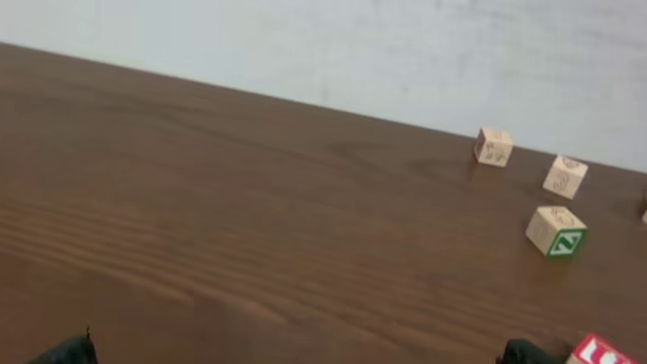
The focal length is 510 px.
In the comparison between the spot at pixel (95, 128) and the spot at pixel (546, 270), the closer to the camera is the spot at pixel (546, 270).
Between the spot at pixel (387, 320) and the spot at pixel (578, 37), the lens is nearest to the spot at pixel (387, 320).
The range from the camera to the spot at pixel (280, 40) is 57.7 centimetres.
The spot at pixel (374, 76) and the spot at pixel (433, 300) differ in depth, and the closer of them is the spot at pixel (433, 300).
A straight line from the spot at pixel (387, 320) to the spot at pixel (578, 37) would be 38.2 centimetres long.
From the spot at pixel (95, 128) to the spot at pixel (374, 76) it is 30.4 centimetres.
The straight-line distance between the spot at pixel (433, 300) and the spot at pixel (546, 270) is 11.5 centimetres.
